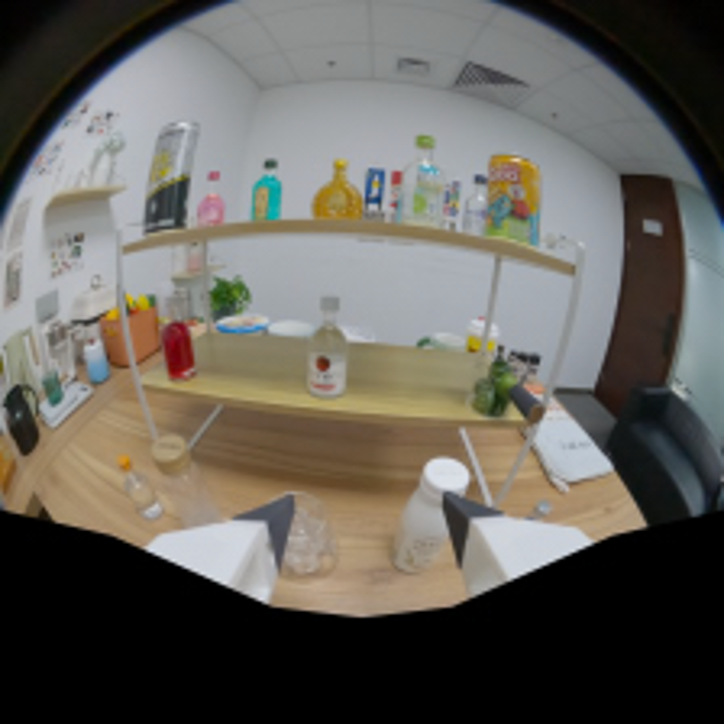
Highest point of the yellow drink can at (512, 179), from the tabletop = 413mm
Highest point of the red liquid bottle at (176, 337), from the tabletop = 224mm
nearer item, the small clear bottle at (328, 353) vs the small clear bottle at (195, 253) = The small clear bottle at (328, 353)
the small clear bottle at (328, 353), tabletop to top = 252mm
